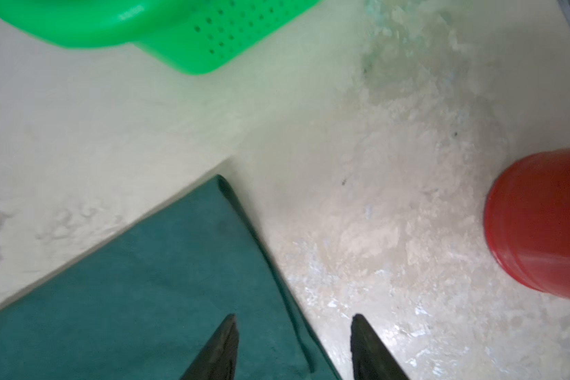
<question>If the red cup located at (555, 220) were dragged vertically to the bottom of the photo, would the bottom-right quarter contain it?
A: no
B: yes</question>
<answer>B: yes</answer>
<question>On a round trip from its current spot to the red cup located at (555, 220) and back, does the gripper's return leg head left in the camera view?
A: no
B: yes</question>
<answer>B: yes</answer>
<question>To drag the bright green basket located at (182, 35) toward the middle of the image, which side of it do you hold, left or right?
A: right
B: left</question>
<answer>A: right</answer>
